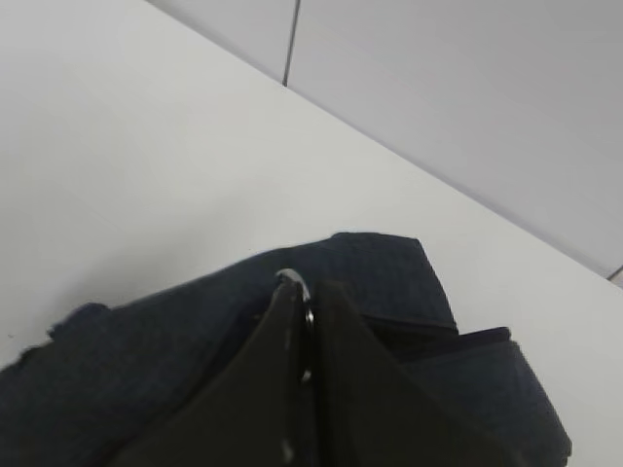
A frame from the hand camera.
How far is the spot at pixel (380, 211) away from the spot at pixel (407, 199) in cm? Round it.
about 4 centimeters
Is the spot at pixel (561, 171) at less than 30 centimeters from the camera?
no
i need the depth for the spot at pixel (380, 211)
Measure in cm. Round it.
about 50 centimeters
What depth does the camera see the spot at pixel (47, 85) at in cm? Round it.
about 55 centimeters
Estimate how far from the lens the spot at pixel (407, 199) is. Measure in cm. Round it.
about 52 centimeters
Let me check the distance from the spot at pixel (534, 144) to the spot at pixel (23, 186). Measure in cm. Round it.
about 49 centimeters
